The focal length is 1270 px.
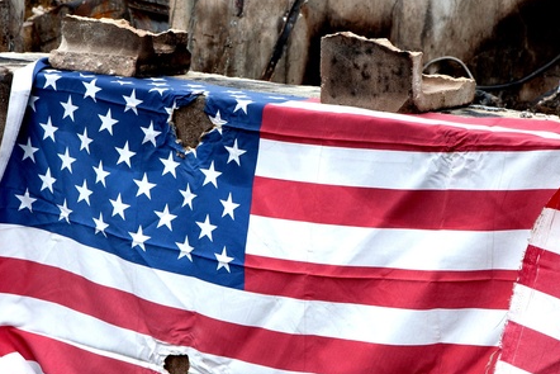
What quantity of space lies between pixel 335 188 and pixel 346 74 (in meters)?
0.37

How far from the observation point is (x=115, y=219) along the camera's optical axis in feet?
13.9

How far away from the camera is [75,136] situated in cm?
432

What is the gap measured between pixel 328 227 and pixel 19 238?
1237mm

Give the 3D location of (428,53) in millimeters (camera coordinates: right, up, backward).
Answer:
(899, 803, -7610)

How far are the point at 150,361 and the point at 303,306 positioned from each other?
629mm

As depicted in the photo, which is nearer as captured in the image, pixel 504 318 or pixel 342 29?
pixel 504 318

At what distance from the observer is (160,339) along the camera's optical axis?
4.13 m

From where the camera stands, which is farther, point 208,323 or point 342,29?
point 342,29

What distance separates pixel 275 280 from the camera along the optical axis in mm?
3879

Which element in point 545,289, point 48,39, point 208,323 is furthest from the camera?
point 48,39

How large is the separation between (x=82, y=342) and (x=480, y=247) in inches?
58.9

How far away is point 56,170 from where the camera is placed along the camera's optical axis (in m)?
4.34

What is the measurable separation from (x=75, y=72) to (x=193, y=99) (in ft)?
1.78

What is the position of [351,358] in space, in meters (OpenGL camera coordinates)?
(0.21, -0.50, -3.73)

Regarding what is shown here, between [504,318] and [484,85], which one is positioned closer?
[504,318]

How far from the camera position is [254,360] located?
12.9 feet

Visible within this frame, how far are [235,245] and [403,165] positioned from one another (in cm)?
64

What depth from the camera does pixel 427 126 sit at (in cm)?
358

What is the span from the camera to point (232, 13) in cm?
649

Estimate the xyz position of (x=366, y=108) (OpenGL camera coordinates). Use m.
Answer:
(0.26, 0.24, -3.83)

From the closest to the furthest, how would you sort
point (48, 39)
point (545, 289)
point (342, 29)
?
1. point (545, 289)
2. point (342, 29)
3. point (48, 39)

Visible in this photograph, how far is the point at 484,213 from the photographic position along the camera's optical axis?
11.5 ft
